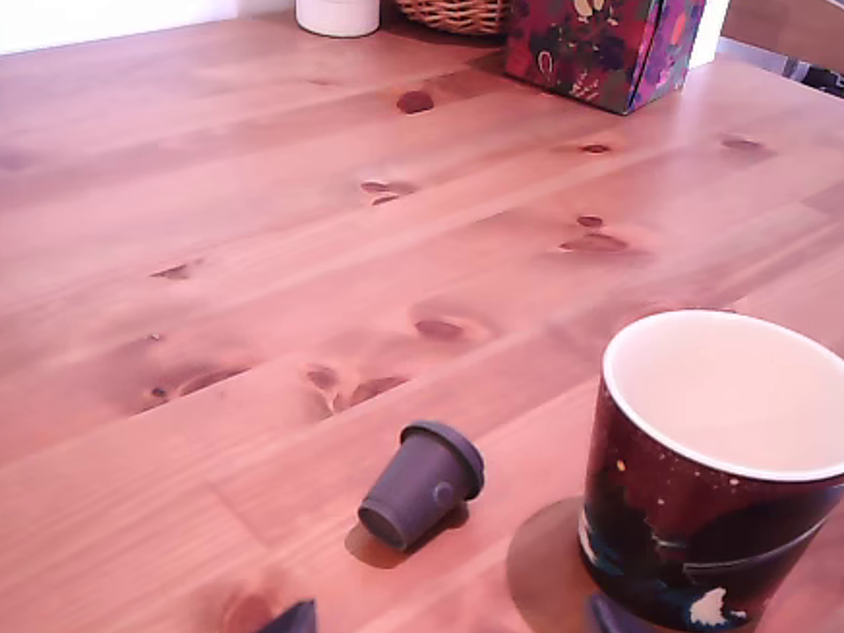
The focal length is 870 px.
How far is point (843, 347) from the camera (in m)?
0.429
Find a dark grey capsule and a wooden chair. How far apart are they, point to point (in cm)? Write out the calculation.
Dark grey capsule: pixel (421, 484), depth ≈ 30.3 cm
Wooden chair: pixel (841, 28), depth ≈ 84.8 cm
Difference across the image ≈ 58.0 cm
Depth difference = 84.8 - 30.3 = 54.5 cm
Distance = sqrt(difference across the image^2 + depth difference^2) = sqrt(58.0^2 + 54.5^2) = 79.6 cm
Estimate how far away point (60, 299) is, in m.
0.415
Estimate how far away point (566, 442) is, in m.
0.363
